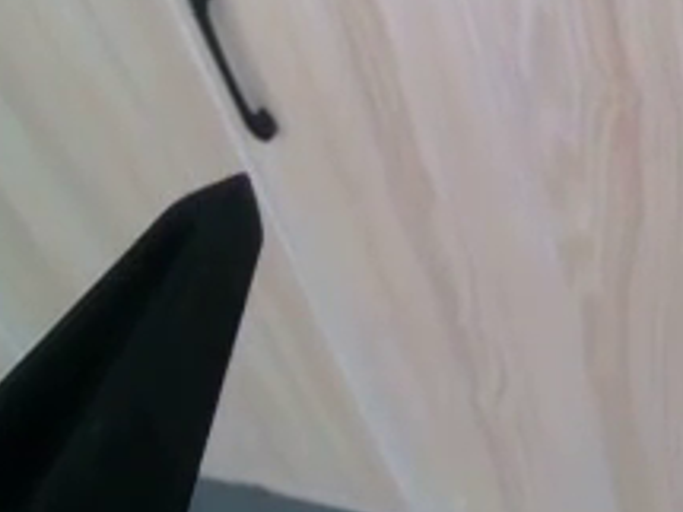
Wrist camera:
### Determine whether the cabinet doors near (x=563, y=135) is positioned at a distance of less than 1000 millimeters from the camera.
yes

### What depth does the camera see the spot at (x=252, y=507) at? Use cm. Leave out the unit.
115.0

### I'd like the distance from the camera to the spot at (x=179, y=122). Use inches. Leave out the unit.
28.2

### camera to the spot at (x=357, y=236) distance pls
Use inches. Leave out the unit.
28.3

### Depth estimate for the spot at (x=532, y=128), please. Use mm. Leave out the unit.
585

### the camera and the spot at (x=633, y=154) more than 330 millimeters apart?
yes

